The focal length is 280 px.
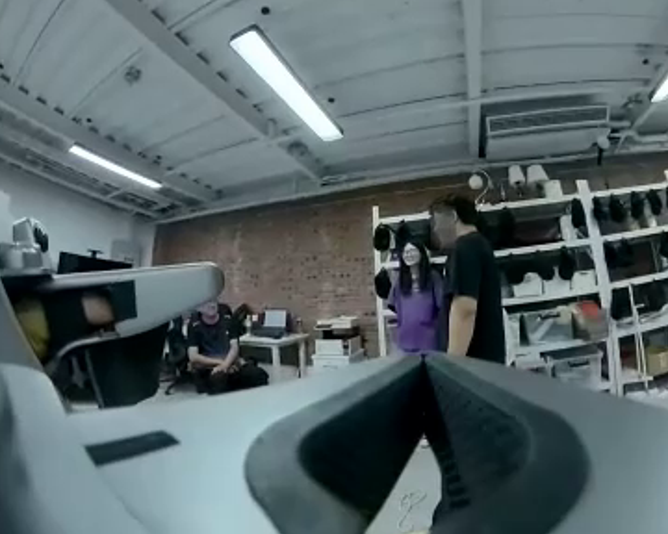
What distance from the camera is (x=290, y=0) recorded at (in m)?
1.37

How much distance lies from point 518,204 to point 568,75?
4.386 feet

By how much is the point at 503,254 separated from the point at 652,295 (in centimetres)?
140.7

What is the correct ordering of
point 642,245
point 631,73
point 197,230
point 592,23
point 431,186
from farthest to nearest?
point 197,230, point 431,186, point 642,245, point 631,73, point 592,23

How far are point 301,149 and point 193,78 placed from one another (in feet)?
3.58

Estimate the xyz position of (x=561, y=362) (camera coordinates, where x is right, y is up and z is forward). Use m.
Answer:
(1.725, -0.859, 1.749)

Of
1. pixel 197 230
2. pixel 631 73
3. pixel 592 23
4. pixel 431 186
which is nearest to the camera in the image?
pixel 592 23

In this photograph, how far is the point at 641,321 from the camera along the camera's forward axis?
4.774 feet

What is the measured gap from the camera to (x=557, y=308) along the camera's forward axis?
5.884ft

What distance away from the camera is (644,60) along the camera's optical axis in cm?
100.8

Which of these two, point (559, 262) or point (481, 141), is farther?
point (481, 141)

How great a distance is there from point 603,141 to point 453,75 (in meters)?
1.69

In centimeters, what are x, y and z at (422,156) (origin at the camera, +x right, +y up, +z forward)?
(103.7, 135.2, 314.9)

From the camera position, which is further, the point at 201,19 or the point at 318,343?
the point at 318,343

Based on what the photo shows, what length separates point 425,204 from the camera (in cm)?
307.6

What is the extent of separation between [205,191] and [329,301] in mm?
2694

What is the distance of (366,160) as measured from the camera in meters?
3.42

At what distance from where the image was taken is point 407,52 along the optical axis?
1693 mm

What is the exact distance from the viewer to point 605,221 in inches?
65.88

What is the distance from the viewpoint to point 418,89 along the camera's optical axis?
2.09m

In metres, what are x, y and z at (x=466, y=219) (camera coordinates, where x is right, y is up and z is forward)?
(0.611, 0.212, 1.196)

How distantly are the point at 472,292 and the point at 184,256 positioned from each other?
487.5cm
